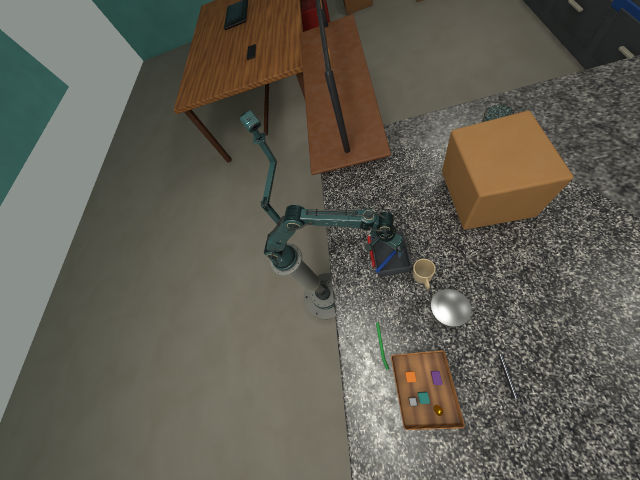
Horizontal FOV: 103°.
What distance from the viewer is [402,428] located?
93.3 centimetres

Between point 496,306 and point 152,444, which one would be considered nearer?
point 496,306

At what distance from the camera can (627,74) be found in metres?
1.271

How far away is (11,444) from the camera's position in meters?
2.381

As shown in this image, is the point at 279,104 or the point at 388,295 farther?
the point at 279,104

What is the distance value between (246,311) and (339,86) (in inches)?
76.31

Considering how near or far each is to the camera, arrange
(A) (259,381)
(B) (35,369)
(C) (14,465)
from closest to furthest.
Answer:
(A) (259,381) → (C) (14,465) → (B) (35,369)

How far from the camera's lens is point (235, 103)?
3716 millimetres

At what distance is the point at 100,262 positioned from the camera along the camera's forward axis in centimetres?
308.4

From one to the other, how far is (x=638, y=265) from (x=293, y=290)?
1965mm

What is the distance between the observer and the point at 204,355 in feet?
7.334

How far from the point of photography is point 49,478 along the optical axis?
7.057 ft

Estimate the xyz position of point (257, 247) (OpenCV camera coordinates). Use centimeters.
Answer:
(-62.6, 7.5, 256.0)

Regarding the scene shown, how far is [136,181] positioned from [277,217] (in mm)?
3261

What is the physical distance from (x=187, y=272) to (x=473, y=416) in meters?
2.626

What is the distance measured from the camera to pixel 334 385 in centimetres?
187.0

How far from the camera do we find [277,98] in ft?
11.467

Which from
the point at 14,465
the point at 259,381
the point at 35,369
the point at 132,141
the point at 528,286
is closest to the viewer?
the point at 528,286

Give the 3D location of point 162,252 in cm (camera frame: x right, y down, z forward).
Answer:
(-177.4, 14.1, 287.9)

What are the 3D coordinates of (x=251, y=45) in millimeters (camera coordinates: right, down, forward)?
(-686, -1948, 2561)

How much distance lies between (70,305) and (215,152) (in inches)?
96.32

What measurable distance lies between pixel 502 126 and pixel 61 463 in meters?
3.933

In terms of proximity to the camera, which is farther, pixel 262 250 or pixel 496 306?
pixel 262 250
